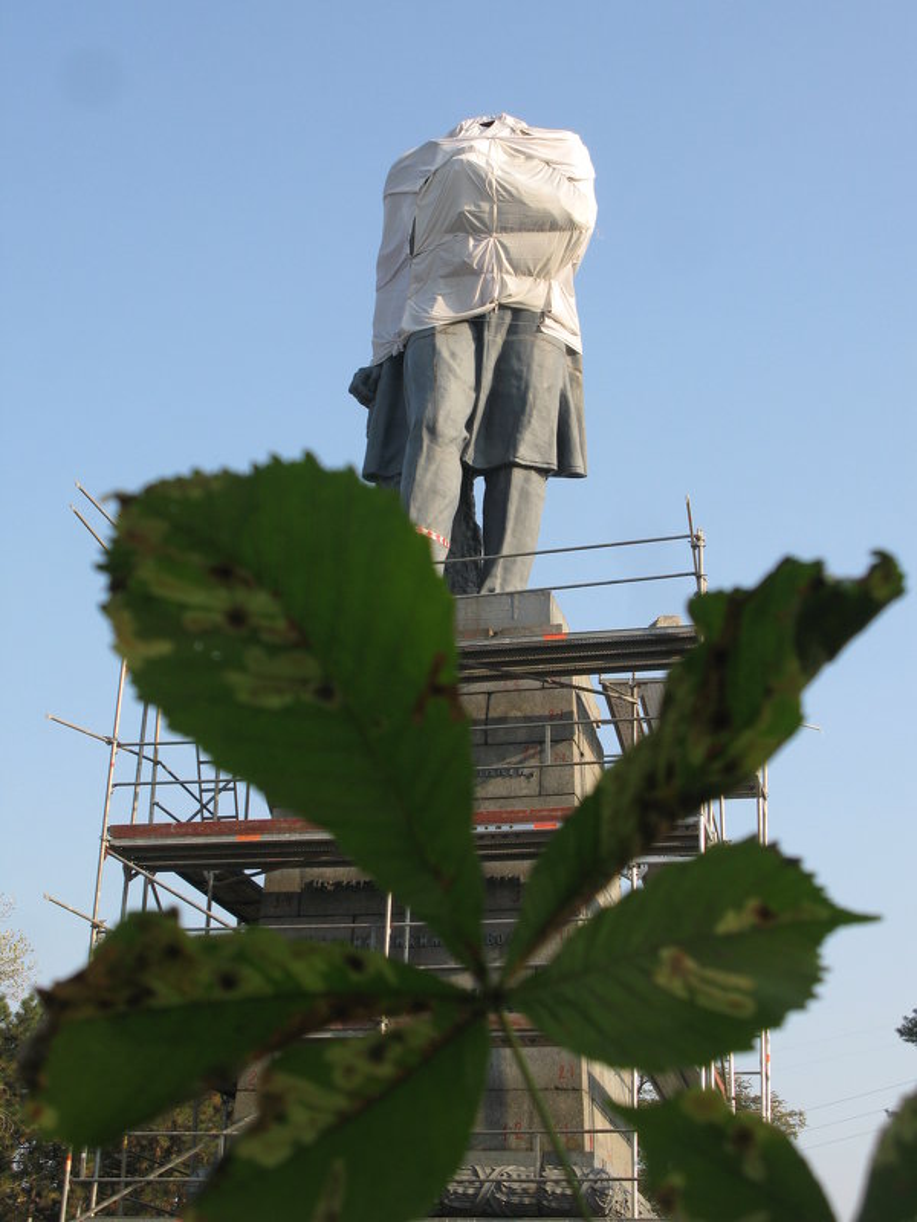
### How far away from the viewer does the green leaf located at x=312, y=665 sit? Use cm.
60.5 centimetres

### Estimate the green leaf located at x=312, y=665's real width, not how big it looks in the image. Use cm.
7.0 centimetres

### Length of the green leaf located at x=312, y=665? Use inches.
5.6 inches

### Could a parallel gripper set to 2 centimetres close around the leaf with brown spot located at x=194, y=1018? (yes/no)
no

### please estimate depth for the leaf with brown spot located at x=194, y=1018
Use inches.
23.8 inches

